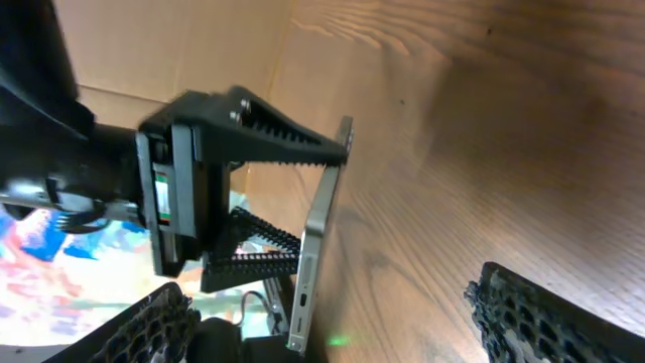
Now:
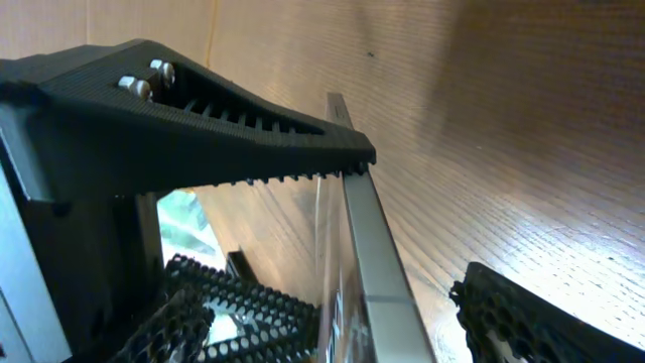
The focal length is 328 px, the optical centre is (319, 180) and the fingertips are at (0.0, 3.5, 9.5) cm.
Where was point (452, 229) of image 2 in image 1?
[445, 249]
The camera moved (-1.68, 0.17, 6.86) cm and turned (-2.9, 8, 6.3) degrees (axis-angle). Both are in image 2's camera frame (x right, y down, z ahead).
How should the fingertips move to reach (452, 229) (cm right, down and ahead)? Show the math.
In image 1: (445, 249)
Lens distortion: small
Corrected for the turn = (445, 249) rotated by (2.9, -8, -6.3) degrees = (400, 218)
Disparity in x = 400 − 452 = -52 px
Pixels from centre = 400 − 319 = 81 px
Depth = (focal length × move right − pixels from centre × move ahead) ÷ disparity = (328 × (-1.68) − 81 × 6.86) ÷ (-52) = (-551.04 − 555.66) ÷ (-52) = -1106.7 ÷ (-52) = 21.3 cm
Right of the camera = (x − centre x) × depth ÷ focal length = (452 − 319) × 21.3 ÷ 328 = 8.6 cm
Down from the camera = (y − centre y) × depth ÷ focal length = (229 − 180) × 21.3 ÷ 328 = 3.2 cm
Offset = (right, down, depth) − fingertips = (8.6, 3.2, 21.3) − (0.0, 3.5, 9.5) = (8.6, -0.3, 11.8) cm
Would the fingertips close on that exact spot? no
